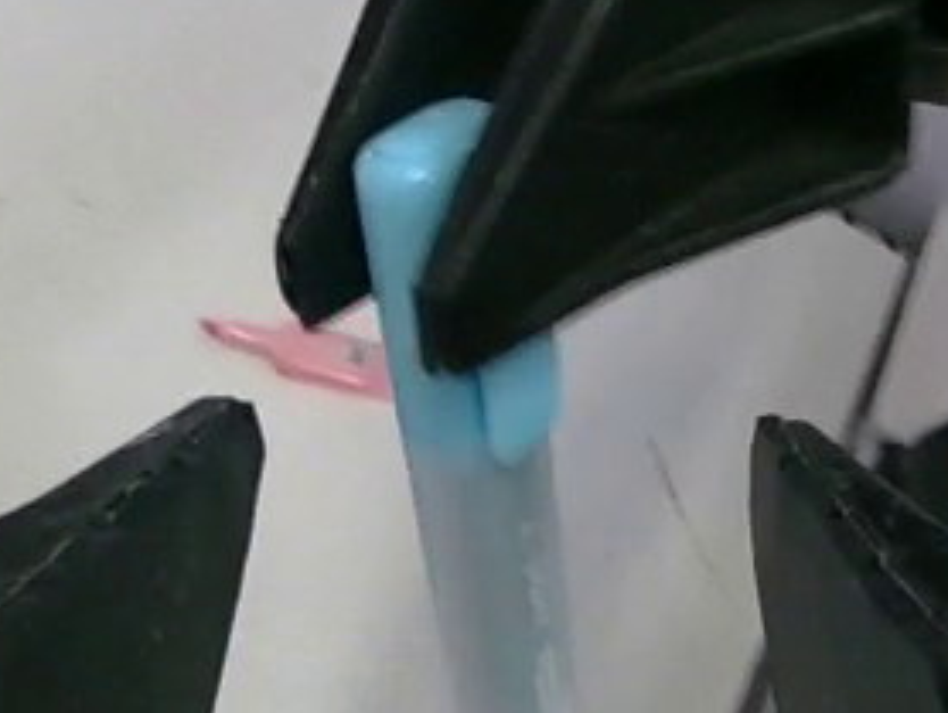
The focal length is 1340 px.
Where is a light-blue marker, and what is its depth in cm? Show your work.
Position in the image: (475, 431)
Endpoints: (411, 479), (552, 453)
Apparent size = sqrt((552 - 411)**2 + (479 - 453)**2) = 143 px
Actual size ~ 1.9 cm
Distance from the camera = focal length * actual size / apparent size = 1340 * 1.9 / 143 = 17.8 cm
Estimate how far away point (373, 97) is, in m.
0.172
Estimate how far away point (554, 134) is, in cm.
15.5
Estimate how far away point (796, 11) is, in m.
0.173
